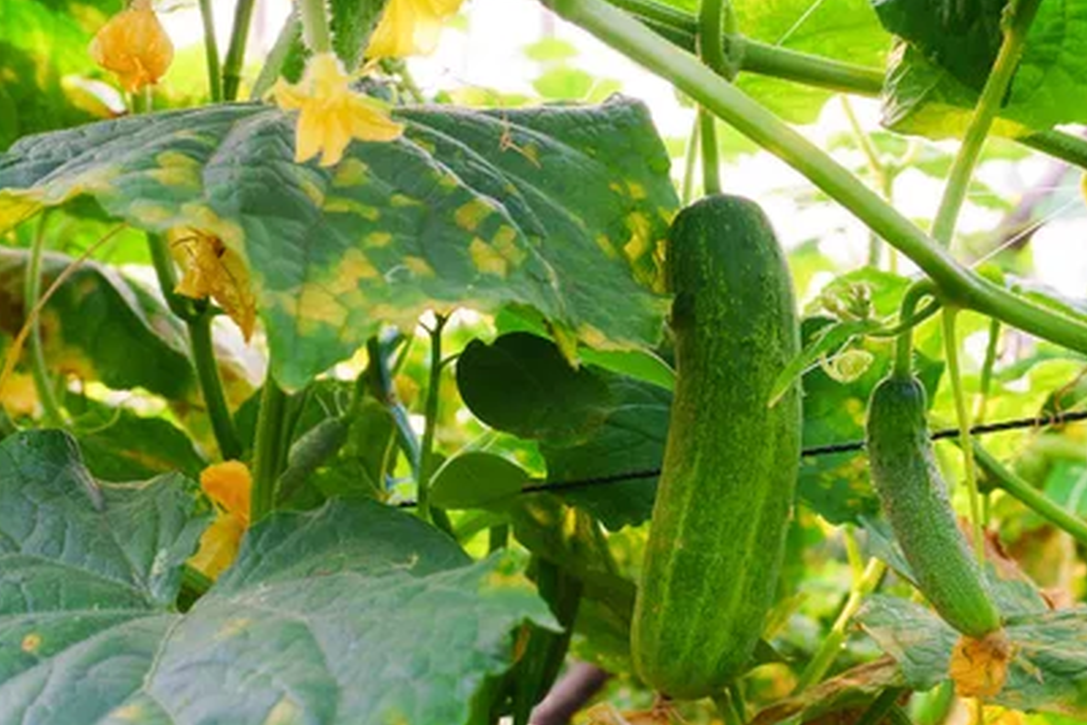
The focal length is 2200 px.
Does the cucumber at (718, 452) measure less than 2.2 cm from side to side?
No.
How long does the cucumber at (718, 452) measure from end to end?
14.6 cm.
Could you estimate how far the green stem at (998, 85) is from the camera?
65.7 cm.
